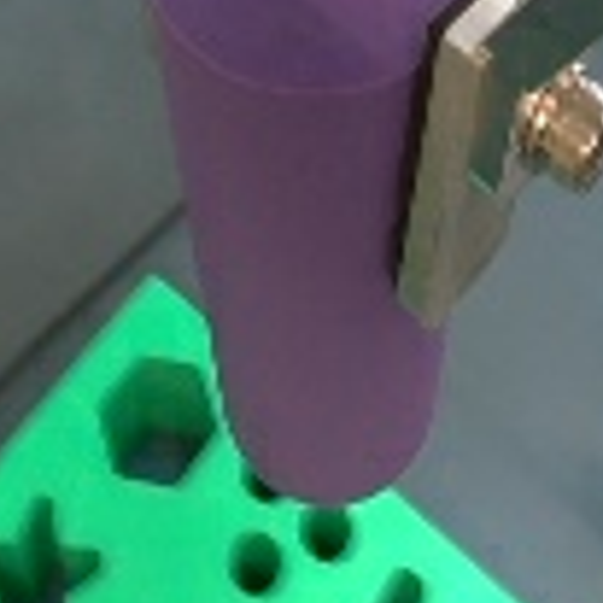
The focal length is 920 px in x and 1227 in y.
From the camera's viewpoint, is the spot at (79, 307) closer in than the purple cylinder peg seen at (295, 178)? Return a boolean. false
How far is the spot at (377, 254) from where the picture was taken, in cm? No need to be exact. The camera is separated from the spot at (377, 254) by 14 centimeters.
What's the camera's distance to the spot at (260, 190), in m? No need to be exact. The distance from the camera to the spot at (260, 190) is 0.12 meters.
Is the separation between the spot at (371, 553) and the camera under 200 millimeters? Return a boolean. false
